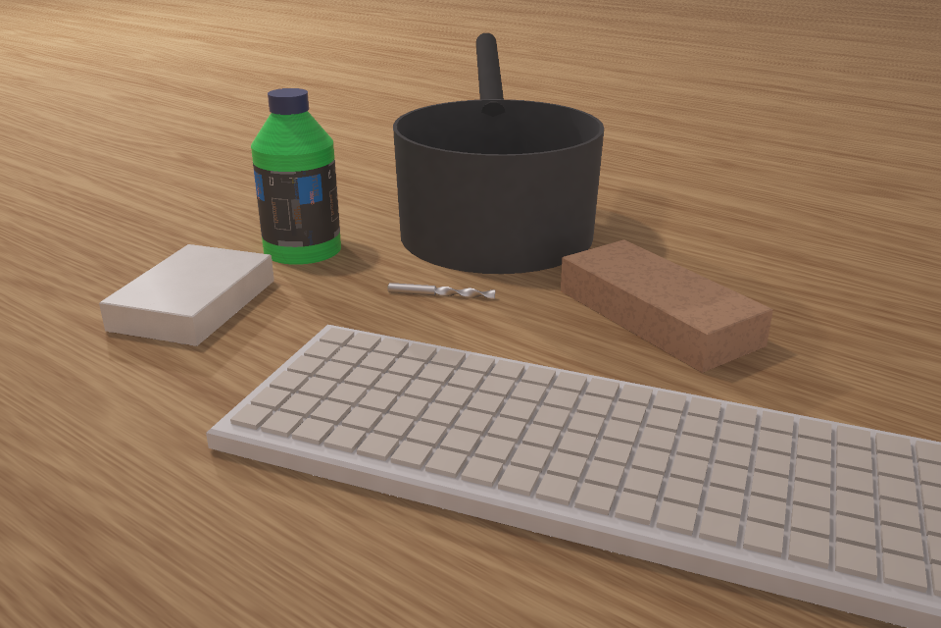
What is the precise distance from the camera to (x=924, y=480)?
416mm

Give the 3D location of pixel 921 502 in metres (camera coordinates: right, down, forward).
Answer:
(0.213, 0.089, 0.405)

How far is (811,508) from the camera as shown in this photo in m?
0.40

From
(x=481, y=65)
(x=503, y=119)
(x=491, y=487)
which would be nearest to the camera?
(x=491, y=487)

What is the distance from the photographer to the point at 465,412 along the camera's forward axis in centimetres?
46.7

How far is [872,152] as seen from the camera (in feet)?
3.12

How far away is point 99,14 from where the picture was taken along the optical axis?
1.84 meters

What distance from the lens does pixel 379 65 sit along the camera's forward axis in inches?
53.91

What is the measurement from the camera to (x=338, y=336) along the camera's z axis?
54.3 cm

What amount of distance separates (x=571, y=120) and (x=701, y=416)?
0.36m

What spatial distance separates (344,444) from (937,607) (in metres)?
0.28

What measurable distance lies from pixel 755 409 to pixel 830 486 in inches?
2.54

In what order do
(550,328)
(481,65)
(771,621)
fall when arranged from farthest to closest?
(481,65)
(550,328)
(771,621)

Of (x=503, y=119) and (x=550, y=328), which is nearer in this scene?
(x=550, y=328)

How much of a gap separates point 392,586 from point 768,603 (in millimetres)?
162

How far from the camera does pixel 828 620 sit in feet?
1.18

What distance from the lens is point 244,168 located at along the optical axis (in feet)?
2.95

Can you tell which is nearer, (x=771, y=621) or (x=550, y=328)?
(x=771, y=621)

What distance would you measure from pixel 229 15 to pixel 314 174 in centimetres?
134.8

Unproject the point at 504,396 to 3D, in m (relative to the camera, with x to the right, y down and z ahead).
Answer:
(0.019, 0.047, 0.484)

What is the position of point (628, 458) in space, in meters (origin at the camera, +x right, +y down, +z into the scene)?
(0.080, 0.073, 0.435)

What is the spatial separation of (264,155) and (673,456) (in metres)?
0.38
